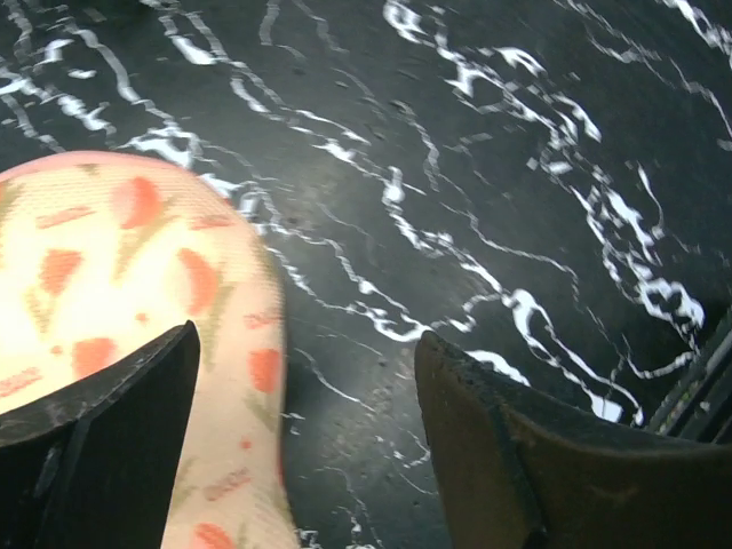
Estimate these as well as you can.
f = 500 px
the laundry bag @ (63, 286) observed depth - 7.8 inches.
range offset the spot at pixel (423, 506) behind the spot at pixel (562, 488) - 8.2 inches.
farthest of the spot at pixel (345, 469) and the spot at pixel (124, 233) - The spot at pixel (345, 469).
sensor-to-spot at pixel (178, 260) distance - 8.5 inches.
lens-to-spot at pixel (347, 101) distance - 11.3 inches.
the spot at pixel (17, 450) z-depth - 2.2 inches.
